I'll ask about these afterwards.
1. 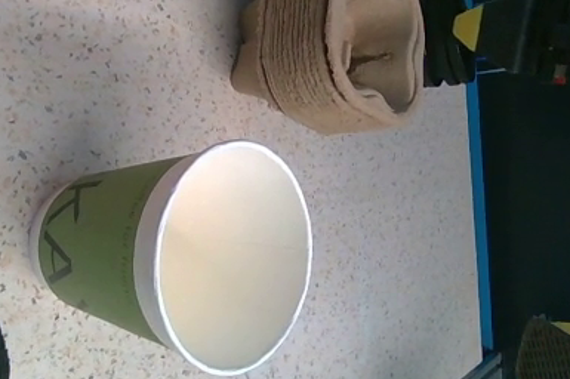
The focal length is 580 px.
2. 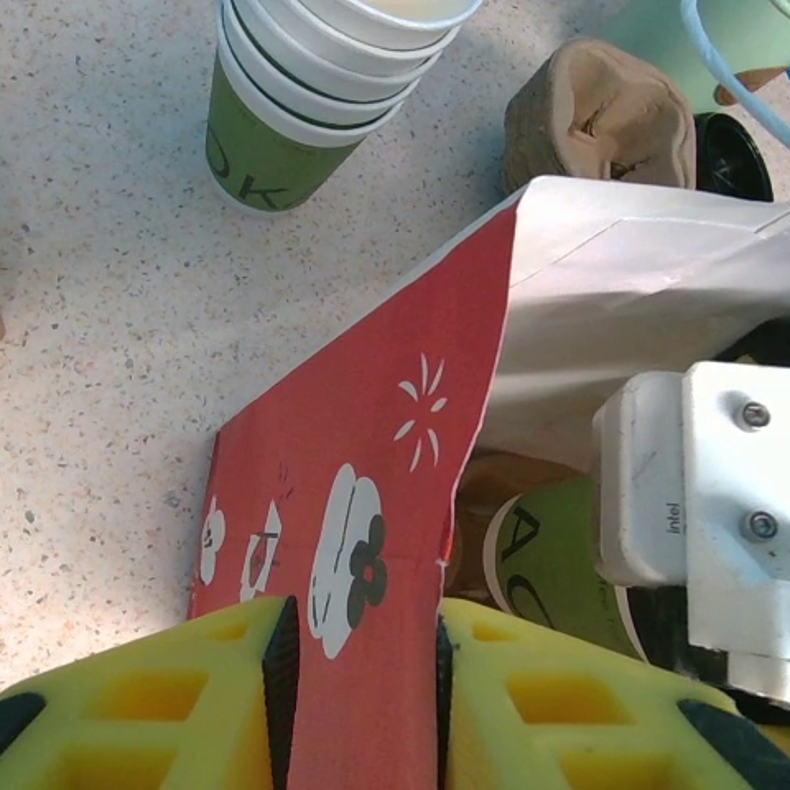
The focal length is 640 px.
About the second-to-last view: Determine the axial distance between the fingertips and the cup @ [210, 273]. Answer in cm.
Around 14.4cm to go.
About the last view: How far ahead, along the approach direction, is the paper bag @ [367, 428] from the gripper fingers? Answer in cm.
4.3cm more.
